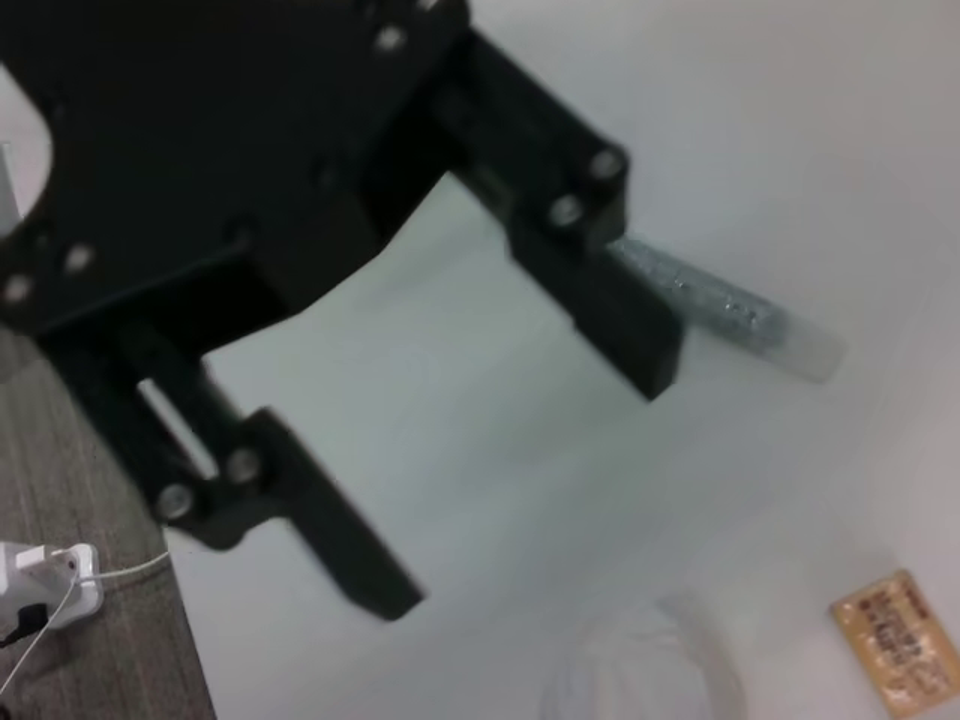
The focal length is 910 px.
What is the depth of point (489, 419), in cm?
30.1
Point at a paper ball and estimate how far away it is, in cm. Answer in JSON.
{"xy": [645, 666], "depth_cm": 25.9}
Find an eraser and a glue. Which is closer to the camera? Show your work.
Eraser: pixel (899, 644), depth ≈ 23.1 cm
Glue: pixel (720, 308), depth ≈ 27.9 cm
Depths: 23.1 < 27.9
Answer: eraser
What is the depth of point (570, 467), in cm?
28.6
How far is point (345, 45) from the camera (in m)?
0.124
